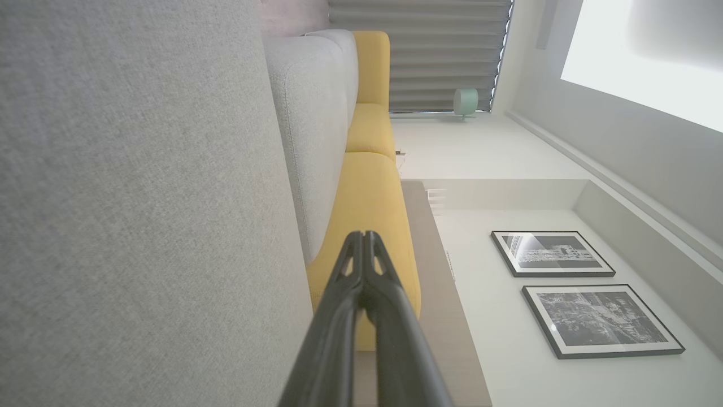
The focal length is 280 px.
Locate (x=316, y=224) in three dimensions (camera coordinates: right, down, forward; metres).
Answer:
(-0.127, 0.026, 0.781)

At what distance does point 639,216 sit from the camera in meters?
1.671

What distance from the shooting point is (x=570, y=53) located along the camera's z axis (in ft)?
8.445

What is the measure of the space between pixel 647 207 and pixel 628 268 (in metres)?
0.423

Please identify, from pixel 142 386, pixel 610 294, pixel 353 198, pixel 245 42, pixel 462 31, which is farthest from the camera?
pixel 462 31

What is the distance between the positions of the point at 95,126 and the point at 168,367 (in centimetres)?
14.7

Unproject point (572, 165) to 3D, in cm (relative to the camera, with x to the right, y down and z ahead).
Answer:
(179.7, -42.5, 229.9)

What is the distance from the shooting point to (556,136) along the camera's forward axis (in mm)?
2770

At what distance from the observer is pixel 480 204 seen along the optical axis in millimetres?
2224

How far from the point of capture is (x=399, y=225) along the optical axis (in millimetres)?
1125

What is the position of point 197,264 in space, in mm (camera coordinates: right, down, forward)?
(-119, 36, 198)

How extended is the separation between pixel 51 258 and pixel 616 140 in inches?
116.53

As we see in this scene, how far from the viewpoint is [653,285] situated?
5.076ft

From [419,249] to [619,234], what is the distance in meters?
1.480

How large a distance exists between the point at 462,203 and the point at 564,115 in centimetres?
155.1

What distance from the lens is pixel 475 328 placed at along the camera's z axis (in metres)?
1.344

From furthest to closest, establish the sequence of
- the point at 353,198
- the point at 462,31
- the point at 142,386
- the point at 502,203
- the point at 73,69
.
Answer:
1. the point at 462,31
2. the point at 502,203
3. the point at 353,198
4. the point at 142,386
5. the point at 73,69

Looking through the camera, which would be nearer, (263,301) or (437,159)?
(263,301)

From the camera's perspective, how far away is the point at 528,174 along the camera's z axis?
214.3 cm

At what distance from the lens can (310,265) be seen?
902 mm

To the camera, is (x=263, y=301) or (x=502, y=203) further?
(x=502, y=203)

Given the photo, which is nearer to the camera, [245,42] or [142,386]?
[142,386]

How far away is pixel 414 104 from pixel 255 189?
148.96 inches
